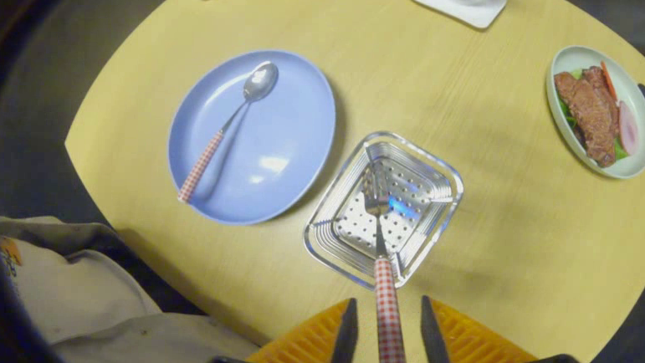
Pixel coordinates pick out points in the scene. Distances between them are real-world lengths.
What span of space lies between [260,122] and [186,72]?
0.200 meters

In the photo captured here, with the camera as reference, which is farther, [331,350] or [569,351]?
[569,351]

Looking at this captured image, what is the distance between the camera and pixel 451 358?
7.3cm

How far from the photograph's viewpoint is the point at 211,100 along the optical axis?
31.8 centimetres

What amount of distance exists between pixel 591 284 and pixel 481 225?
19.2 cm

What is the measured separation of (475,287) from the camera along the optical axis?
0.235 metres

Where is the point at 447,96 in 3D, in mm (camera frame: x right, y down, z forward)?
(130, -109, 262)

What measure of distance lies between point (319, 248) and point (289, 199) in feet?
0.222

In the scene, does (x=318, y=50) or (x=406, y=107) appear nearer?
(x=406, y=107)

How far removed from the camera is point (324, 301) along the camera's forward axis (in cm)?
27.9

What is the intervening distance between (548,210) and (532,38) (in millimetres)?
269

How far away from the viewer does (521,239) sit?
0.226 metres

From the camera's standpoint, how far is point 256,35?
1.101ft

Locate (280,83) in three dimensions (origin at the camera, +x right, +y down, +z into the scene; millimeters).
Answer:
(-55, -131, 304)

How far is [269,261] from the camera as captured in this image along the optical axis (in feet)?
0.980

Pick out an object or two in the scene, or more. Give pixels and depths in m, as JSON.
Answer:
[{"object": "table", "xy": [442, 93], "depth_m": 0.264}]

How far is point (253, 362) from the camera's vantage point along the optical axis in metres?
0.083
